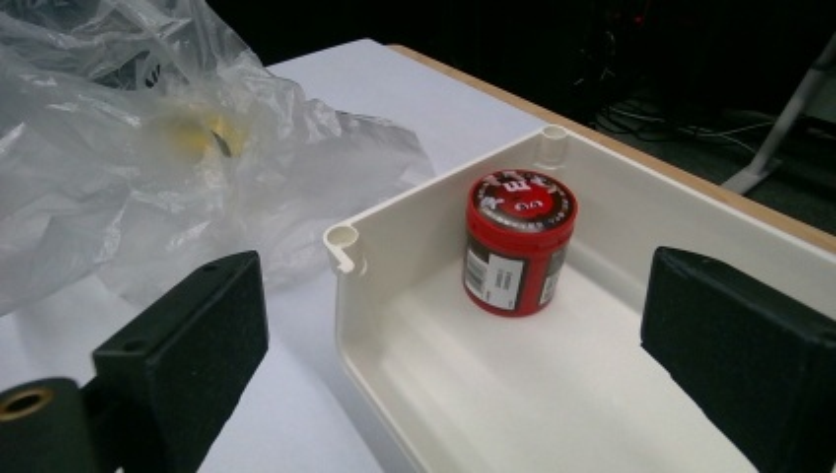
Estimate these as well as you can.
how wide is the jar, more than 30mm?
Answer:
yep
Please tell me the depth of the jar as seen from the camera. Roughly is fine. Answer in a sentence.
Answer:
I'd say 242mm.
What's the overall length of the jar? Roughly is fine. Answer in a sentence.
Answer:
It's 96mm long.
